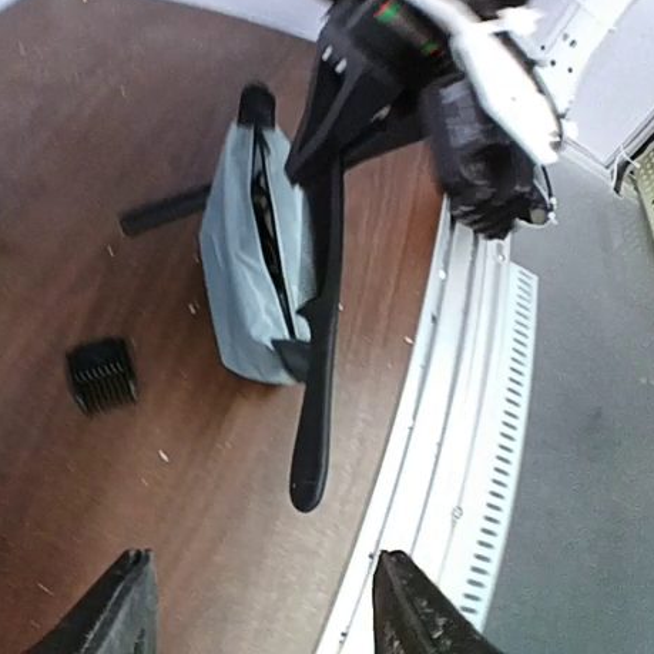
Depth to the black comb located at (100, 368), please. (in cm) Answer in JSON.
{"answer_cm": 34.5}
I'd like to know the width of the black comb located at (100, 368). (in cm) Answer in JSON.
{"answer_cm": 5.0}
